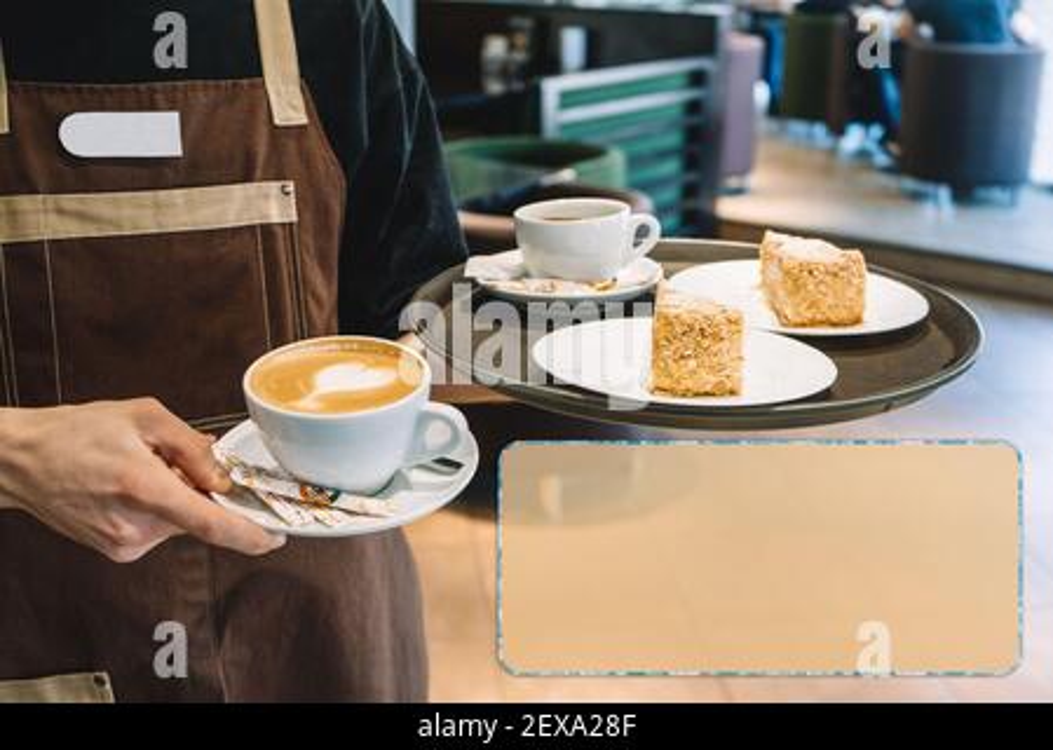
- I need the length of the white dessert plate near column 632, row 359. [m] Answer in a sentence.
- Judging from the image, the white dessert plate near column 632, row 359 is about 0.20 m long.
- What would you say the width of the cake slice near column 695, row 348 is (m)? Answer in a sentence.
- The true width of the cake slice near column 695, row 348 is 0.06 m.
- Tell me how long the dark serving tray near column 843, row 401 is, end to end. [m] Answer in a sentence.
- Along its longest axis, the dark serving tray near column 843, row 401 measures 0.37 m.
